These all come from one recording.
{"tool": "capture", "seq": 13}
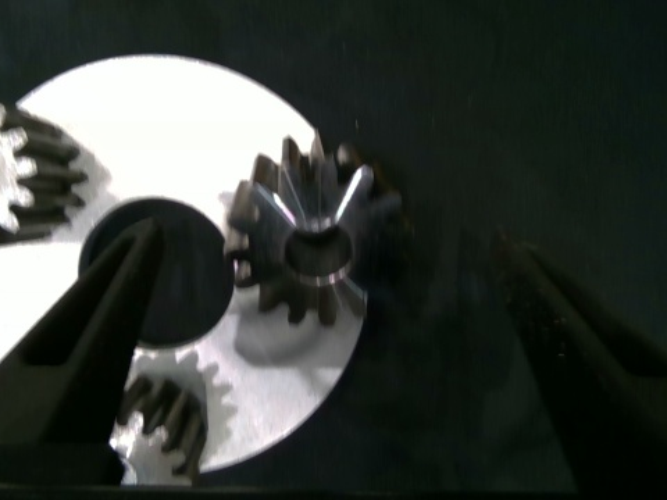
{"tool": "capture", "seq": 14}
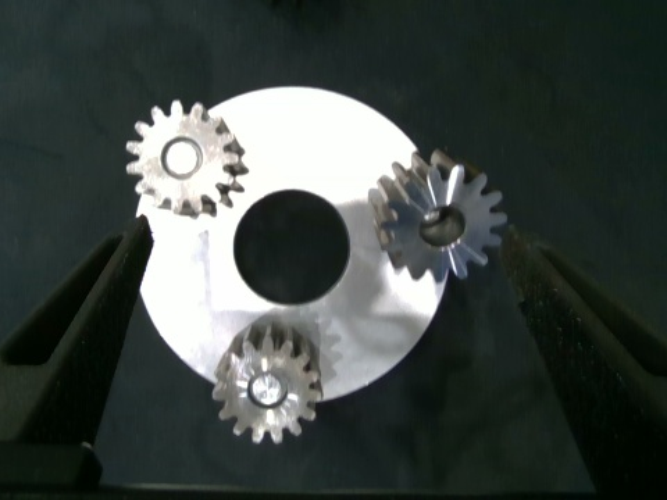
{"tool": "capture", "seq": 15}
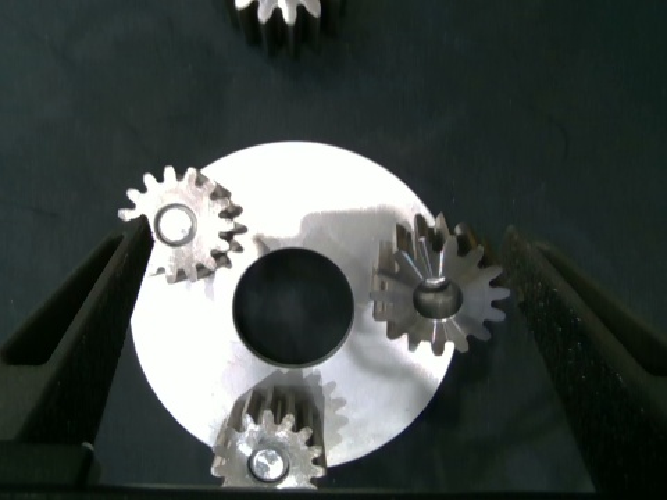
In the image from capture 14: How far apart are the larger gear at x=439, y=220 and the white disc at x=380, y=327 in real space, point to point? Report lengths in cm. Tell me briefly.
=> Close to 6.3 centimeters.
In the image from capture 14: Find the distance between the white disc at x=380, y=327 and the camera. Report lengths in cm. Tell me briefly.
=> Its depth is about 20.1 centimeters.
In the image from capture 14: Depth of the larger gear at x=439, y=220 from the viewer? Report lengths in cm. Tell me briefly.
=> Somewhere near 15.8 centimeters.
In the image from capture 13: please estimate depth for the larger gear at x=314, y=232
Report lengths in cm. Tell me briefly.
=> Roughly 10.9 centimeters.
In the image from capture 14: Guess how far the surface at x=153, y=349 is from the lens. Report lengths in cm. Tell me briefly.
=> 19.6 centimeters from the camera.
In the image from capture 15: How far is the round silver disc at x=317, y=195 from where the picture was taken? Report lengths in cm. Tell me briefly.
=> It's about 18.7 centimeters away.
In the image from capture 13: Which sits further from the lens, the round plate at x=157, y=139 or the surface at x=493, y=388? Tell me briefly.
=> The farther one is the surface at x=493, y=388.
